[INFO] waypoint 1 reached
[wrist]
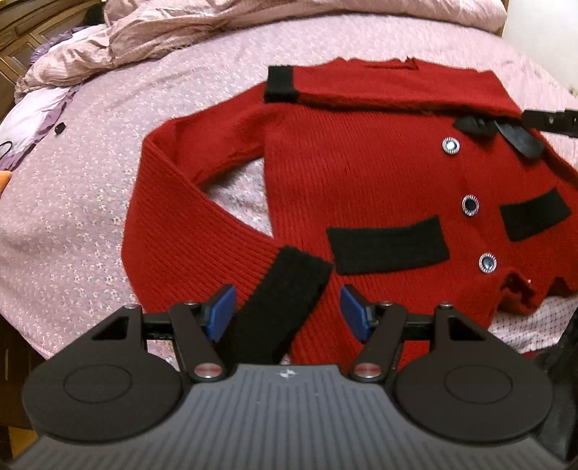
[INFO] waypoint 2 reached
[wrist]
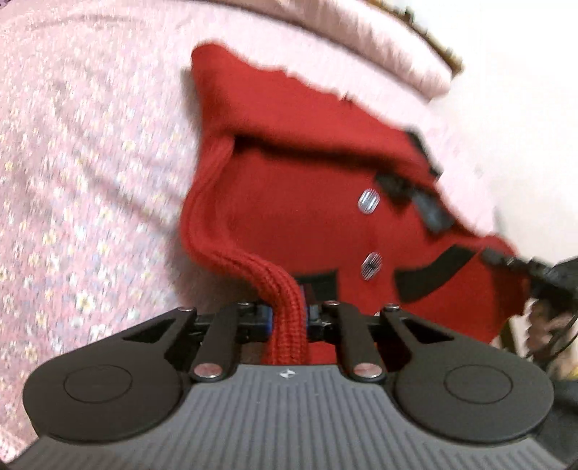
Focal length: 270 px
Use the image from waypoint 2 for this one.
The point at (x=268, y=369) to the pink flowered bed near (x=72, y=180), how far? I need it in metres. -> 0.193 m
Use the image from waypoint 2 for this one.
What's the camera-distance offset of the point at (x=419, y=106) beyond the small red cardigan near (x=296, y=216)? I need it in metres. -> 0.577 m
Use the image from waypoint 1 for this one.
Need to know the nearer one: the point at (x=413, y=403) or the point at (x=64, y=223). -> the point at (x=413, y=403)
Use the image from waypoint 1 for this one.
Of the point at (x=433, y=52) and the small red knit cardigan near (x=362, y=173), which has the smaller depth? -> the small red knit cardigan near (x=362, y=173)
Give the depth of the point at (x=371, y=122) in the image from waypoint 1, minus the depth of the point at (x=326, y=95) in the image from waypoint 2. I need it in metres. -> -0.113 m
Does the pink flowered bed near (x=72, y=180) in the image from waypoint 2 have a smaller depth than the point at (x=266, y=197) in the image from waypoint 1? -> yes
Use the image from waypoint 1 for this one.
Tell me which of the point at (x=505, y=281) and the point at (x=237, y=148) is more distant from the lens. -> the point at (x=237, y=148)
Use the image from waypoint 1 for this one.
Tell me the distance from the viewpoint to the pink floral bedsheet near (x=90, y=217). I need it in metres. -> 0.268 m
